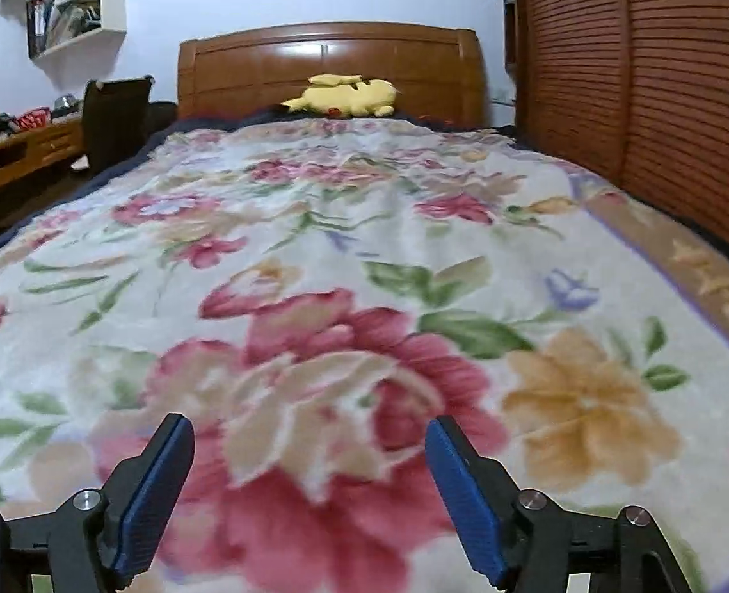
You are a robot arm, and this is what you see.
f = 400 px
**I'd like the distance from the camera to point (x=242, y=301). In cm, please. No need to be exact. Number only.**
39

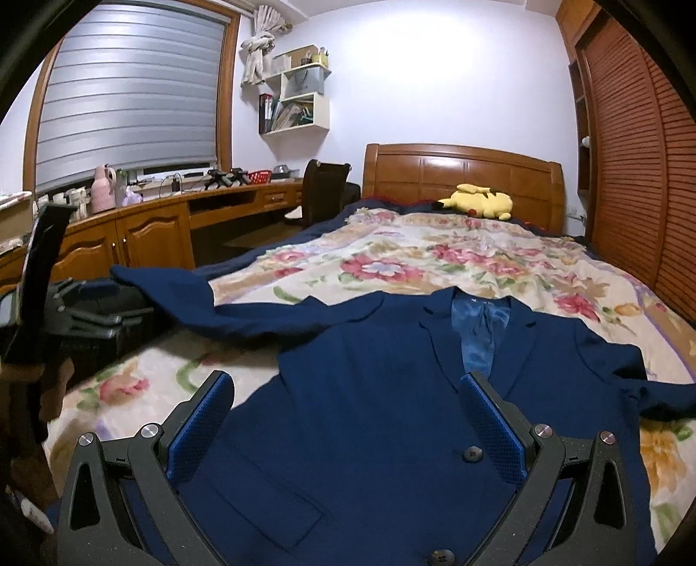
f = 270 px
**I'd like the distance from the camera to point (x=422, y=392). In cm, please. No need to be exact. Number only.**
25

